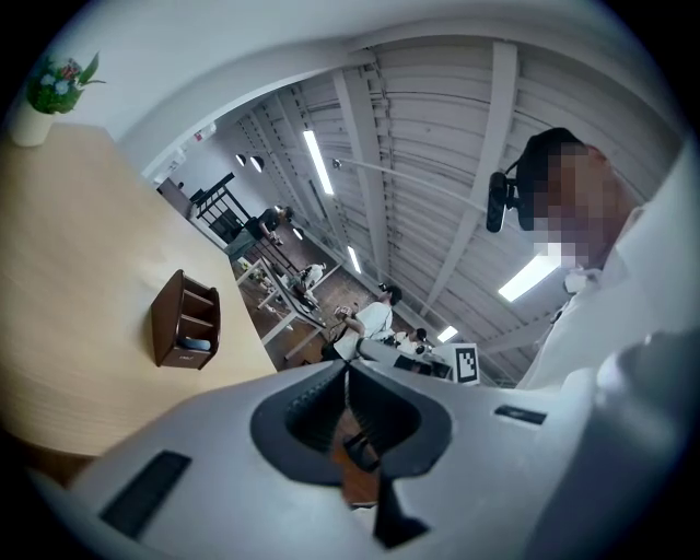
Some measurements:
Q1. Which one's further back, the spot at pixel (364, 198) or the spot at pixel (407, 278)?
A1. spot at pixel (407, 278)

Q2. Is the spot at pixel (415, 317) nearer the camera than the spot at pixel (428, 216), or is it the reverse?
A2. spot at pixel (428, 216)

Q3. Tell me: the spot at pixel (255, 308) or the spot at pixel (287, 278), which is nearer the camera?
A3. spot at pixel (287, 278)

